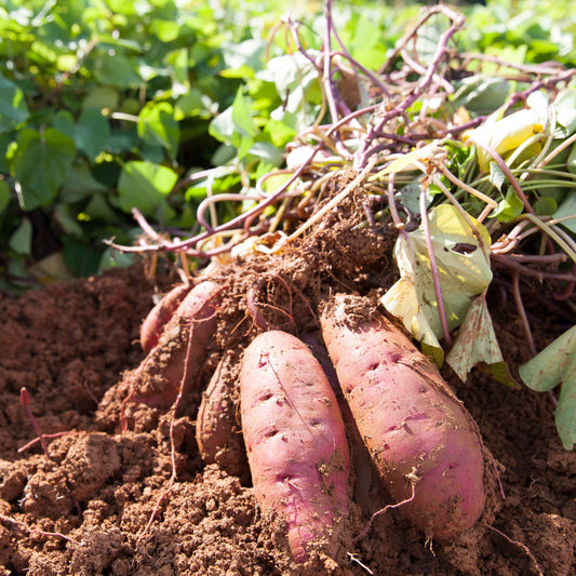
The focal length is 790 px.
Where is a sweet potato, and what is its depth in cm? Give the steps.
Pixel: (407, 420)
Opposite edges: (338, 295), (468, 526)
Apparent size = √((468 − 338)² + (526 − 295)²) = 265 px
True size ≈ 17.2 cm
Distance = focal length × true size ÷ apparent size = 790 × 17.2 ÷ 265 = 51.3 cm
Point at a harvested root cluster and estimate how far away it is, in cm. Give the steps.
Pixel: (313, 399)
Opposite edges: (164, 298), (479, 516)
Apparent size = √((479 − 164)² + (516 − 298)²) = 383 px
True size ≈ 25.7 cm
Distance = focal length × true size ÷ apparent size = 790 × 25.7 ÷ 383 = 53.0 cm
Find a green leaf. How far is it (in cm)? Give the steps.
Pixel: (451, 271)
Opposite edges: (412, 333), (464, 218)
Apparent size = √((464 − 412)² + (333 − 218)²) = 126 px
True size ≈ 8.7 cm
Distance = focal length × true size ÷ apparent size = 790 × 8.7 ÷ 126 = 54.5 cm
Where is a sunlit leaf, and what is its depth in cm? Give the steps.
Pixel: (474, 340)
Opposite edges: (464, 380), (484, 295)
Apparent size = √((484 − 464)² + (380 − 295)²) = 87 px
True size ≈ 6.0 cm
Distance = focal length × true size ÷ apparent size = 790 × 6.0 ÷ 87 = 54.5 cm
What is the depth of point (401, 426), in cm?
50.5
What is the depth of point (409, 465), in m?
0.500
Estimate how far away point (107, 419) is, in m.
0.623
